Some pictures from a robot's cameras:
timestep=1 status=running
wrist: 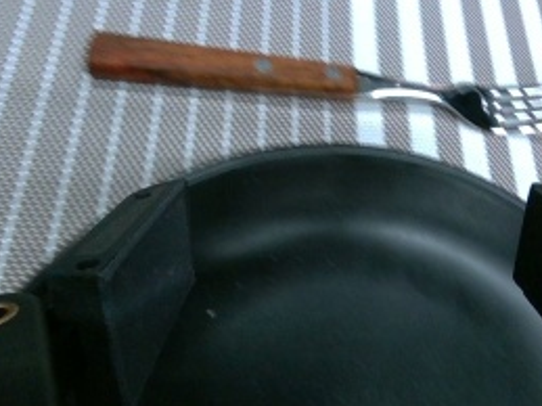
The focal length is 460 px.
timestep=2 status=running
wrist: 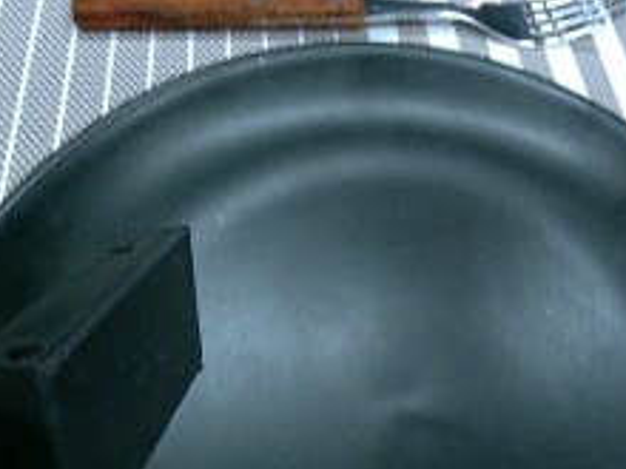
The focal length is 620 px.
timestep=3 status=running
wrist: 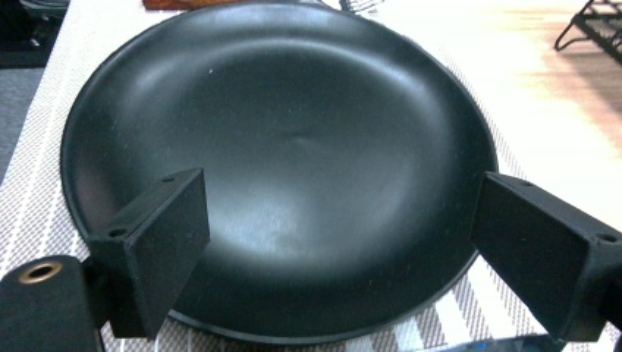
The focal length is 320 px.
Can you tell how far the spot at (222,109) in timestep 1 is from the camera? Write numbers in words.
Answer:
seventeen centimetres
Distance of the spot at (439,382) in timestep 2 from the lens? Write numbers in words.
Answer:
sixteen centimetres
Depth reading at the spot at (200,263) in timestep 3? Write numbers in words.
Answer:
thirteen centimetres
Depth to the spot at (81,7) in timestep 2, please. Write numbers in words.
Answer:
twenty-two centimetres
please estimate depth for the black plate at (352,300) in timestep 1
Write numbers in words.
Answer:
fourteen centimetres
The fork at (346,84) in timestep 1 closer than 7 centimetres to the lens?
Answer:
no
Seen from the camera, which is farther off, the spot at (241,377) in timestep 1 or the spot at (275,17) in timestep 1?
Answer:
the spot at (275,17) in timestep 1
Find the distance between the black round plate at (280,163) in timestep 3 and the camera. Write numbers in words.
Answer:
seventeen centimetres
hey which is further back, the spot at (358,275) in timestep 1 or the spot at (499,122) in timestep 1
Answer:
the spot at (499,122) in timestep 1
